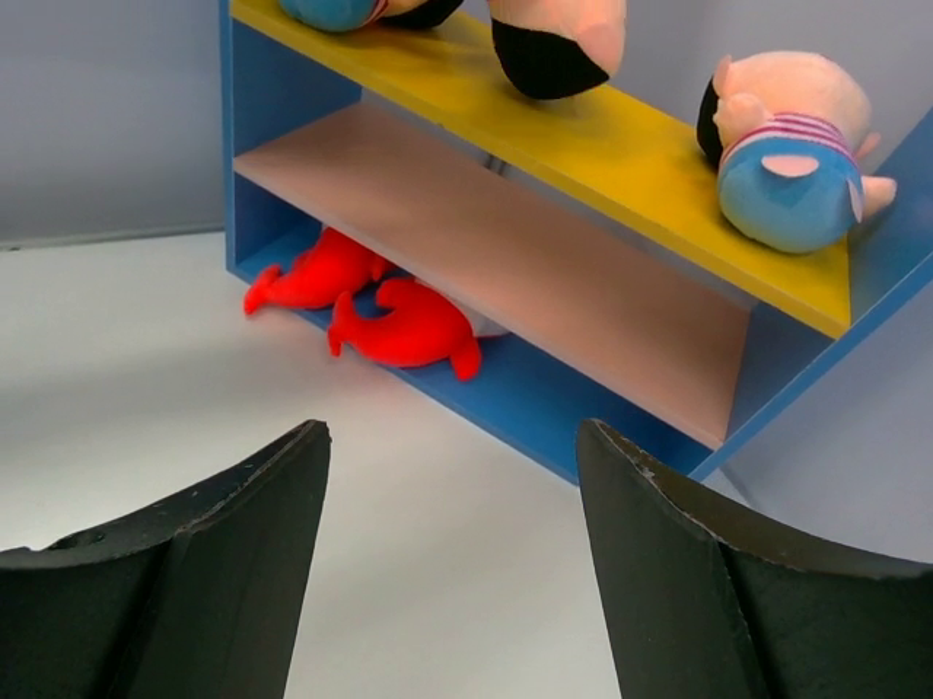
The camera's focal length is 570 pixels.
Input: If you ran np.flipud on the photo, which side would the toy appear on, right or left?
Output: right
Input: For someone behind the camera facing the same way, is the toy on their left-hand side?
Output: no
